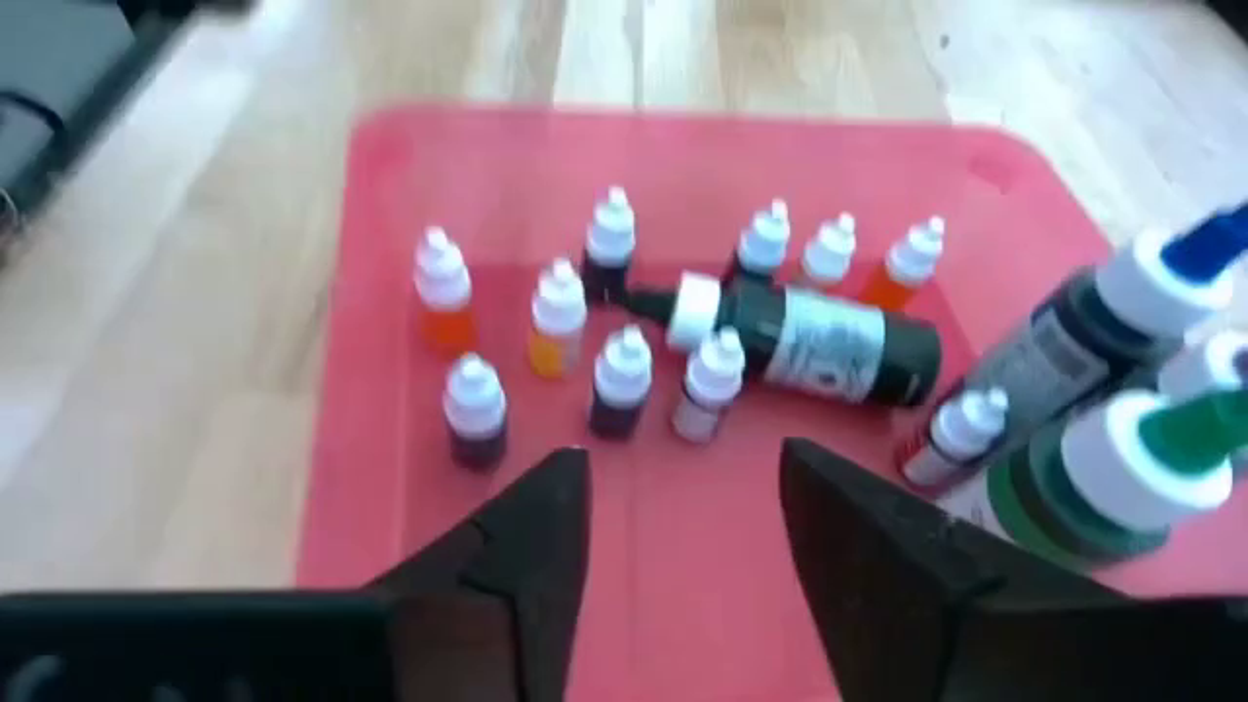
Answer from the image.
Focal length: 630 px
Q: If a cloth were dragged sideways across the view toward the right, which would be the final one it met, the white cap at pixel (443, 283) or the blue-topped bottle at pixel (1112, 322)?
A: the blue-topped bottle
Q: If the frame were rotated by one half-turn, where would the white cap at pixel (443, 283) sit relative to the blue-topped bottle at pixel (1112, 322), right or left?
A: right
